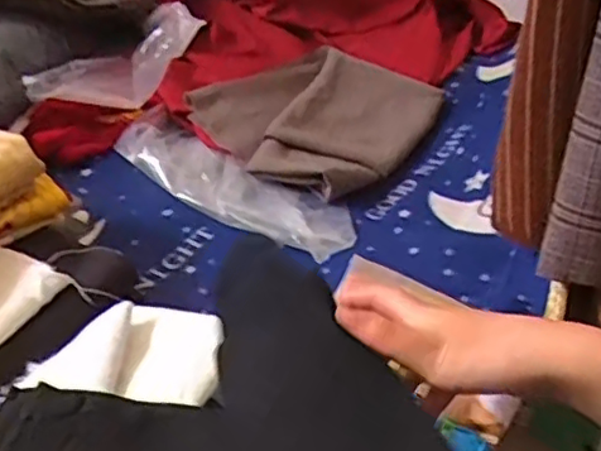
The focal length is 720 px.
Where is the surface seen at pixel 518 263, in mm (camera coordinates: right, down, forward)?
(224, 39, 735)

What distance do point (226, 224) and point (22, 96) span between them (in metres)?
0.305

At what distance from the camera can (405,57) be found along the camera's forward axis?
3.432 ft

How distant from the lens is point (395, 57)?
3.445 feet

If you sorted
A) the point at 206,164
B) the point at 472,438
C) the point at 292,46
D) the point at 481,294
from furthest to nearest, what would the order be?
the point at 292,46 → the point at 206,164 → the point at 481,294 → the point at 472,438

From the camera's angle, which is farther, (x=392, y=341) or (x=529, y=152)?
(x=529, y=152)

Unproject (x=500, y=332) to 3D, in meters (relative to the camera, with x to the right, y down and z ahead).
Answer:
(0.103, 0.055, 0.368)

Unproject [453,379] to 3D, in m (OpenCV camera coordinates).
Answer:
(0.078, 0.079, 0.367)

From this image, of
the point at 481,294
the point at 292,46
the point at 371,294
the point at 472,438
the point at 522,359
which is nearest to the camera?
the point at 522,359

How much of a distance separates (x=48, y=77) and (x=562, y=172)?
23.85 inches

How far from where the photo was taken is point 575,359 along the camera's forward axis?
350mm

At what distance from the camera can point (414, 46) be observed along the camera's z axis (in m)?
1.048

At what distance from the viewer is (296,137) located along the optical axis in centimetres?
87.0

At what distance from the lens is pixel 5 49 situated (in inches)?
34.18

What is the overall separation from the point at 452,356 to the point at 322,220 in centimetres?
44.7

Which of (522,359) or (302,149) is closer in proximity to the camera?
(522,359)

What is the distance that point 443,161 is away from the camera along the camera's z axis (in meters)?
0.908

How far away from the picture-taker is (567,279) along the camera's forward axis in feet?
2.155

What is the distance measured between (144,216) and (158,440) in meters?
0.352

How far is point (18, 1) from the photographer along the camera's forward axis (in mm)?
877

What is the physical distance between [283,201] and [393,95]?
0.244 metres

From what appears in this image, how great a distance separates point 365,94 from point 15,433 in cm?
63.3

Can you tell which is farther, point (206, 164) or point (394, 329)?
point (206, 164)
